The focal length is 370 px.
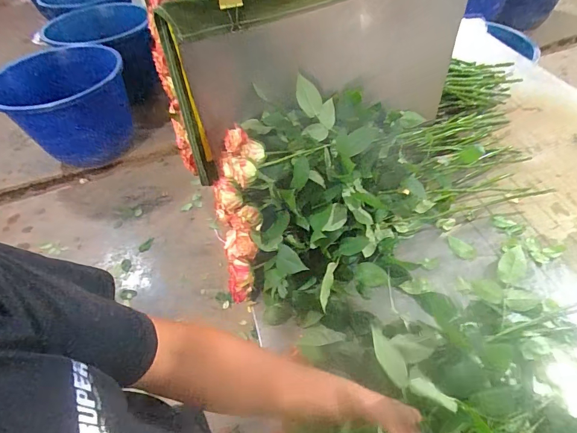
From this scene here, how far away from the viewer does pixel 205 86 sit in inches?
25.90

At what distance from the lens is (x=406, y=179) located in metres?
0.690

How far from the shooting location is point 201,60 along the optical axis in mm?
598

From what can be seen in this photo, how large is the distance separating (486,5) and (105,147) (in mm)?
2318

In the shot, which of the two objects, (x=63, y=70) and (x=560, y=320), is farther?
(x=63, y=70)

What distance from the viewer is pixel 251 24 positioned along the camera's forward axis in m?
0.541

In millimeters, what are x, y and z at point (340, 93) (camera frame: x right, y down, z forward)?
(96, -222, 663)

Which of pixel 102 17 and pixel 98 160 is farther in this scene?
pixel 102 17

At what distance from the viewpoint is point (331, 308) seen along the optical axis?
1.987 ft

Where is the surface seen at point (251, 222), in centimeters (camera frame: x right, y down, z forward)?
(-5.9, 1.0, 60.0)

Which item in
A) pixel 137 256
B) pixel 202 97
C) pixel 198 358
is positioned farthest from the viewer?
pixel 137 256

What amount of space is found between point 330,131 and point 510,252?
0.382 meters

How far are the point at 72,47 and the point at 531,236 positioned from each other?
2233 millimetres

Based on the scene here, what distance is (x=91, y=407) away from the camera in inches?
9.54

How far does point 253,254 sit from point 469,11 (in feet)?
7.179

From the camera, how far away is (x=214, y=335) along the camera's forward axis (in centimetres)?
40.3

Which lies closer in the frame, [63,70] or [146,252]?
[146,252]

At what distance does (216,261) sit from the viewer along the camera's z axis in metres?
1.616

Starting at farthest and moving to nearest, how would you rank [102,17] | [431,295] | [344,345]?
[102,17], [431,295], [344,345]

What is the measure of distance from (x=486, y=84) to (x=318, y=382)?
2.926ft

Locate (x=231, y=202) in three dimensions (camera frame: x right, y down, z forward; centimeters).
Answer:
(-8.9, -2.1, 58.8)

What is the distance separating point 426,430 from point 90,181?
212.7 centimetres

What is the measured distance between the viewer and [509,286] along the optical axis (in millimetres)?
600
